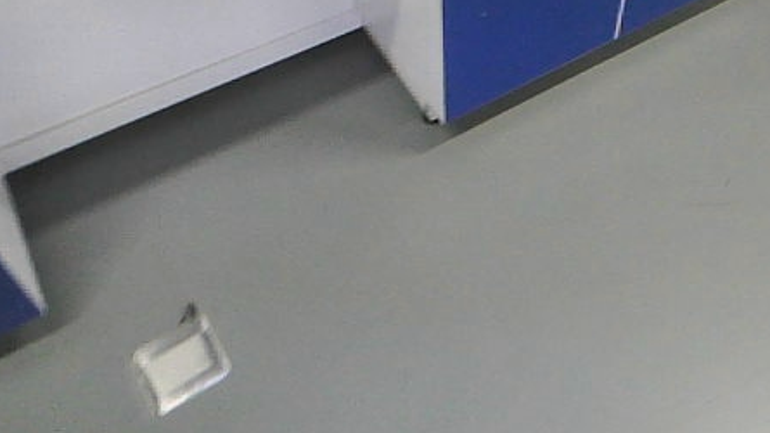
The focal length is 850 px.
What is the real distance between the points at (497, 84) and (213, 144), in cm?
55.3
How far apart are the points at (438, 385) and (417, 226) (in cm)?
29.1
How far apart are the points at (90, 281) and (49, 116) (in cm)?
31.2
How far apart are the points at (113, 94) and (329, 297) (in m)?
0.566
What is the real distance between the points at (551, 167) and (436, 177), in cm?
21.2
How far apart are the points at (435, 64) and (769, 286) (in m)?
0.679
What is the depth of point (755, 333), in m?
1.382
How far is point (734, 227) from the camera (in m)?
1.494
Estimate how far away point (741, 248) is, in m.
1.472
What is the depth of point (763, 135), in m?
1.619
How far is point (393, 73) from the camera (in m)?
1.721
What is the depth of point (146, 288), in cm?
144.3
